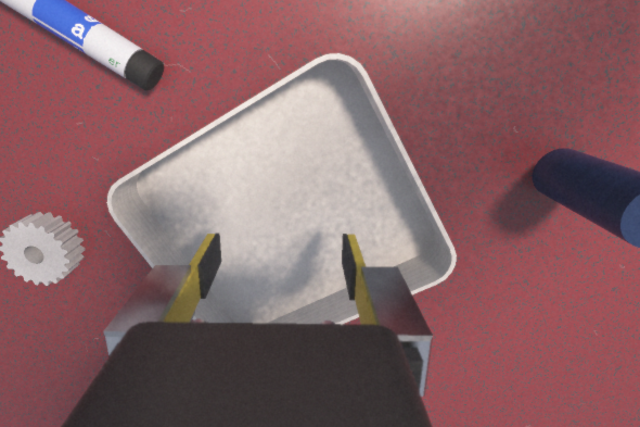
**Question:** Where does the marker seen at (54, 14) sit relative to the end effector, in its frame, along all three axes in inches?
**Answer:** Approximately 4.3 inches to the left, 4.3 inches up and 0.9 inches forward.

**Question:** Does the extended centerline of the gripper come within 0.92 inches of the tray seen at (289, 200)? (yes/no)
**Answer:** yes

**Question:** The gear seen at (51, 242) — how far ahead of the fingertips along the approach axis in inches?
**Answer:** 1.2 inches along the approach axis.

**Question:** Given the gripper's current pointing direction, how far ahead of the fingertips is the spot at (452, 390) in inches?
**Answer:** Looks like 1.6 inches.

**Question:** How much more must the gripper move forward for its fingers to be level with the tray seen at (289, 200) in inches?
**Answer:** 1.4 inches or so.

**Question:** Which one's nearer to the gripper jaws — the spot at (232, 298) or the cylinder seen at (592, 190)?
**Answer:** Go with the spot at (232, 298).

